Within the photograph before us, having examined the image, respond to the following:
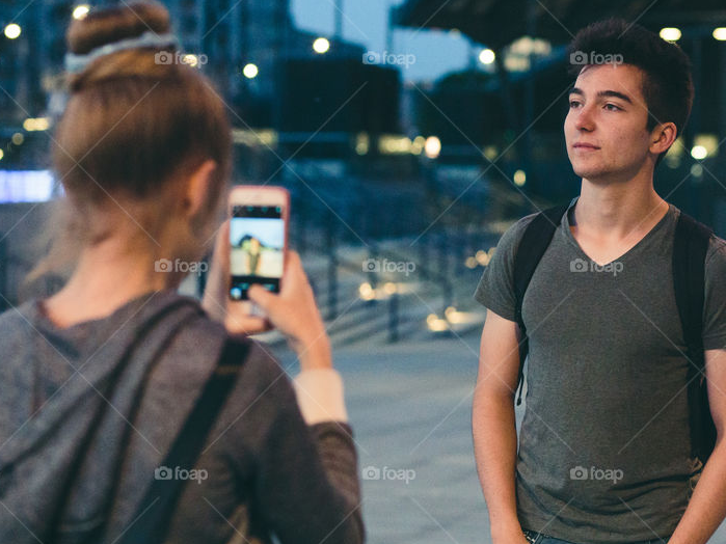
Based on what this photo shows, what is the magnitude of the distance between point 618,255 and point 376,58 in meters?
6.90

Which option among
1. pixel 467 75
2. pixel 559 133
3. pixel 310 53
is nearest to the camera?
pixel 310 53

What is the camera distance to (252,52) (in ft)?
189

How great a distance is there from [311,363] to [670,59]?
140 centimetres

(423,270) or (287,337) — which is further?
(423,270)

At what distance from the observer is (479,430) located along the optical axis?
270cm

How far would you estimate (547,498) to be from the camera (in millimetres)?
2556

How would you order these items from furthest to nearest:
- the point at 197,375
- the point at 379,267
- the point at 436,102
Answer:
the point at 436,102
the point at 379,267
the point at 197,375

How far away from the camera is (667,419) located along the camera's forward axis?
2507mm

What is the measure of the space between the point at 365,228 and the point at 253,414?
23430 millimetres

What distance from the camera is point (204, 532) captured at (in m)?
1.57

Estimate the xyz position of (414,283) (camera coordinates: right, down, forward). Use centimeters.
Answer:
(92, 21, 2157)

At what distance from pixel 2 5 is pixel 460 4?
13808 mm

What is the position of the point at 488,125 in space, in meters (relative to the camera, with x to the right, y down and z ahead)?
(6.17, -7.21, 59.95)

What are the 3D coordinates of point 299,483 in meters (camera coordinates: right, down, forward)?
(-0.08, 0.27, 1.58)

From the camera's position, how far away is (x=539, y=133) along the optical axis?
45.5m

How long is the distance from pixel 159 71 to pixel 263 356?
1.32ft

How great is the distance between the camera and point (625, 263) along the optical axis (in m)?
2.58

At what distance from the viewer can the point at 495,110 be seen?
57299 mm

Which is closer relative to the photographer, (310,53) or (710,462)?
(710,462)

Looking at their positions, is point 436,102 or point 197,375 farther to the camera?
point 436,102

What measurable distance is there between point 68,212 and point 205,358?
0.31m

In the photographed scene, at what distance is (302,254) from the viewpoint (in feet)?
68.9
